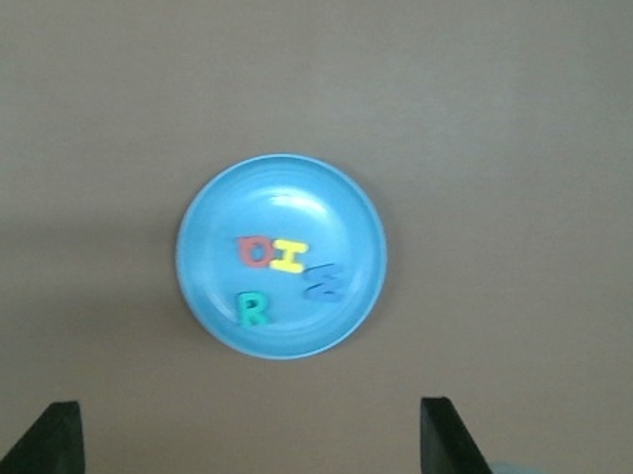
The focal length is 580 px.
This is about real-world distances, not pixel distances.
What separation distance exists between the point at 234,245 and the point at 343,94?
183 millimetres

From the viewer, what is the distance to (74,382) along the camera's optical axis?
577 millimetres

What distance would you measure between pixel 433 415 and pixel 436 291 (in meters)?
0.453

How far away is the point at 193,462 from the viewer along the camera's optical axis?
593 mm

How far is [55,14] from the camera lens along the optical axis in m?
0.533

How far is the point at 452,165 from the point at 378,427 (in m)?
0.276

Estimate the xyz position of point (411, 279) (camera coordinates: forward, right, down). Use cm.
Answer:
(58.3, 9.4, 4.1)

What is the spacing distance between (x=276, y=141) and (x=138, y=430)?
324 mm

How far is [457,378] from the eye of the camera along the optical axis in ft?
1.960

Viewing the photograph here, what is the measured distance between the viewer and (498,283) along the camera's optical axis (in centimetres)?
58.8

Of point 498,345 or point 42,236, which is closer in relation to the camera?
point 42,236

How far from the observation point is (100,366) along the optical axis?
576 millimetres

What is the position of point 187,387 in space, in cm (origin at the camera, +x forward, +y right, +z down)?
(58.4, -13.0, 15.1)

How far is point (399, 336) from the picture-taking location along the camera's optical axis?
58.9cm

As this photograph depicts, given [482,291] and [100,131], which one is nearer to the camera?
[100,131]

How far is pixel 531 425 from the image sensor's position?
60.7cm

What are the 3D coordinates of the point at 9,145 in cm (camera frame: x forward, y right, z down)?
(54.6, -30.3, -9.0)

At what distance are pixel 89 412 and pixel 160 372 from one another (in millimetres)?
84

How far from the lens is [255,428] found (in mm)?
592

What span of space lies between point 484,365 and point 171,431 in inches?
12.76
